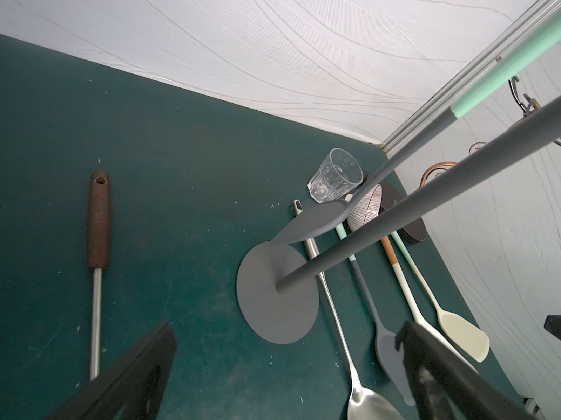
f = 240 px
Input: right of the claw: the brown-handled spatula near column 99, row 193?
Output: nope
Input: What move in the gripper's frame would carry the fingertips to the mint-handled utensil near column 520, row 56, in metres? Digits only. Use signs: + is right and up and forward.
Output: (+0.126, +0.097, +0.085)
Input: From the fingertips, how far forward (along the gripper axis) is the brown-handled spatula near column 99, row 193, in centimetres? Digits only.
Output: 18.6
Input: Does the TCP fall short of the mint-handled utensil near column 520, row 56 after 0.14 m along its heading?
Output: nope
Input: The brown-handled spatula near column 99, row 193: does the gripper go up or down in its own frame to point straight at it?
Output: down
